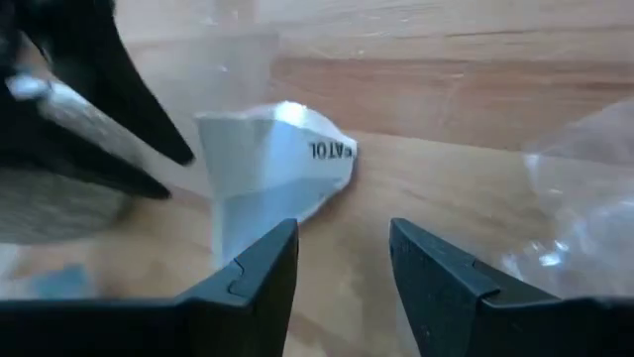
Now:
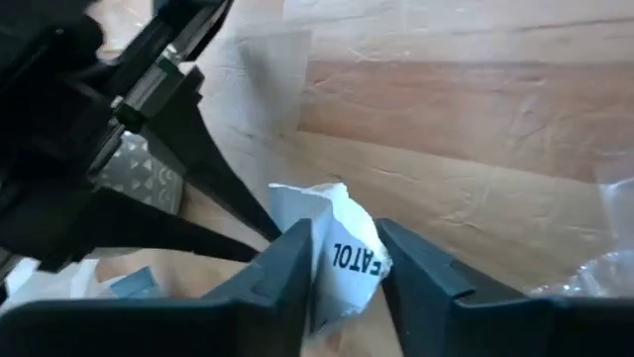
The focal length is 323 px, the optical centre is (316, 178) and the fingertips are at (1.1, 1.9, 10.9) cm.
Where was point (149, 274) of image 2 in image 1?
[78, 271]
